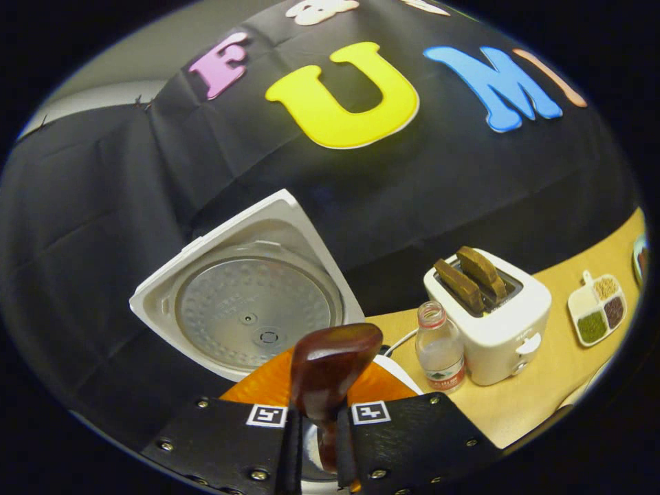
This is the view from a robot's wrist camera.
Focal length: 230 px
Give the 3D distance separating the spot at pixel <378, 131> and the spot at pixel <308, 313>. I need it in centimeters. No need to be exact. My estimate is 41 centimeters.
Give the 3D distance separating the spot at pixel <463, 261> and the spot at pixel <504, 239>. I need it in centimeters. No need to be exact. My estimate is 24 centimeters.
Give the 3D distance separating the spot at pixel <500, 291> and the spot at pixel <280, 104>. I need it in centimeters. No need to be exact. My estimate is 63 centimeters.
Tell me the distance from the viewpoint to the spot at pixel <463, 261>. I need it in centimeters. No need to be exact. Around 30 centimeters.
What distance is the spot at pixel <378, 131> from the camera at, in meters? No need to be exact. 0.40 meters, roughly.
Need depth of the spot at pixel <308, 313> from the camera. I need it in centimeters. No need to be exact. The spot at pixel <308, 313> sits about 23 centimeters away.
